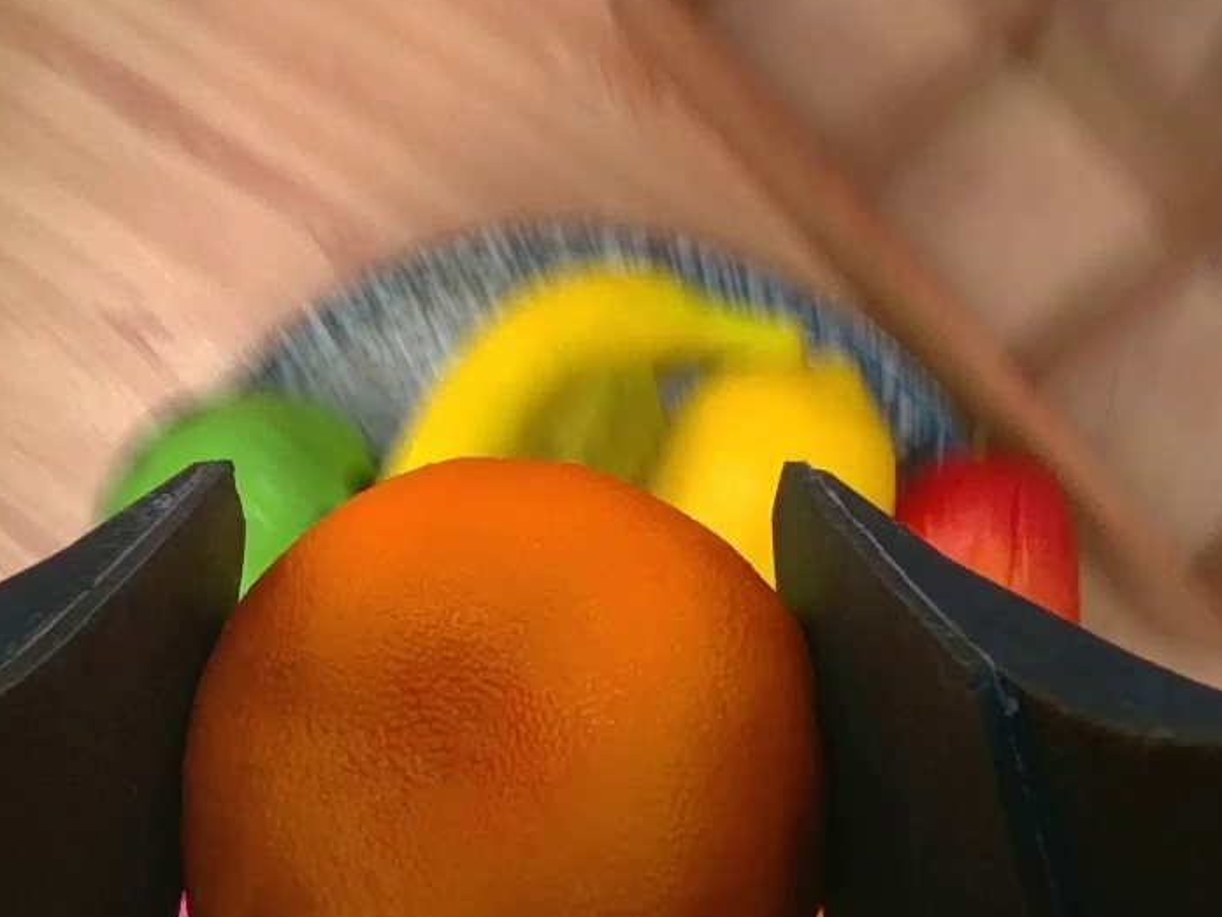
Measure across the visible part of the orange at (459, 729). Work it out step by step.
Physical span ≈ 6.3 cm
Edges: (190, 729), (813, 729)
Span in pixels = 813 - 190 = 623 px
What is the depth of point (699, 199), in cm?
36.3
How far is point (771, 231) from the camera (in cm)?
36.1
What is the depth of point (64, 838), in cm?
9.2
